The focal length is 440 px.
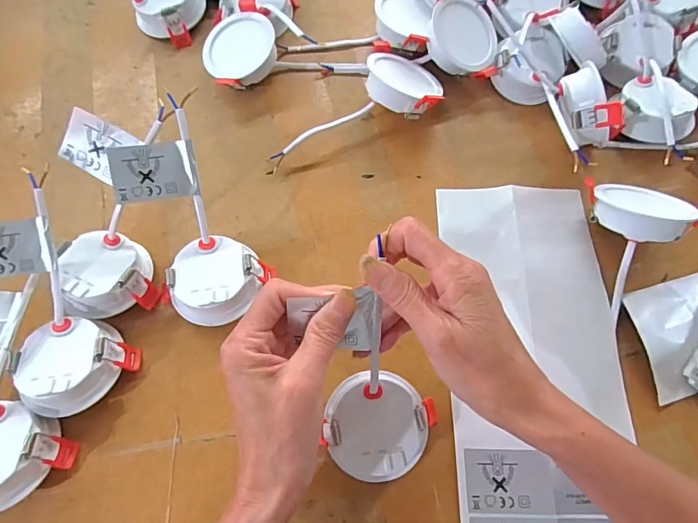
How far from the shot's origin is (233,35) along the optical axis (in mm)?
420

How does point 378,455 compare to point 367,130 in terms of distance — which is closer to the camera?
point 378,455

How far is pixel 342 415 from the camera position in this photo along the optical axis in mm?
297

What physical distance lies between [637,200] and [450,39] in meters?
0.212

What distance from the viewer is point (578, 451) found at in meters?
0.232

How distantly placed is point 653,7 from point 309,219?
1.340 feet

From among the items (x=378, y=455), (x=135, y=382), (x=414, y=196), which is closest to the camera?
(x=378, y=455)

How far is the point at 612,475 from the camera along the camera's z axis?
235 mm

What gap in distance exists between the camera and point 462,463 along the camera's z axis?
0.311m

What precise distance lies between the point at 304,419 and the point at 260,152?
0.863 ft

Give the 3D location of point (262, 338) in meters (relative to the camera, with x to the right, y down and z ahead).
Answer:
(-0.047, 0.042, 0.243)

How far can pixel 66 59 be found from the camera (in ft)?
1.454

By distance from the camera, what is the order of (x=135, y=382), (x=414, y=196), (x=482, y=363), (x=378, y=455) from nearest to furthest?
1. (x=482, y=363)
2. (x=378, y=455)
3. (x=135, y=382)
4. (x=414, y=196)

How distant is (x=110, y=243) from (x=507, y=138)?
0.357m

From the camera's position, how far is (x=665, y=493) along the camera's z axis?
233 mm

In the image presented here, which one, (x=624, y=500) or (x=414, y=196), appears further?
(x=414, y=196)

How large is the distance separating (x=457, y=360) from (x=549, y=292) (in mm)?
153

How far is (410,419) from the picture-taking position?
296mm

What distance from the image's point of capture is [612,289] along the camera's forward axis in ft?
1.158

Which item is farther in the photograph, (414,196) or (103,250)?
(414,196)

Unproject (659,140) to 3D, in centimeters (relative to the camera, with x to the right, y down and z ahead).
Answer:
(27.0, -10.5, 38.6)

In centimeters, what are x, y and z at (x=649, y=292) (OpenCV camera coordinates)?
(23.9, 2.5, 35.4)

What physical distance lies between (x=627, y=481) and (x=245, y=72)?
0.415 metres
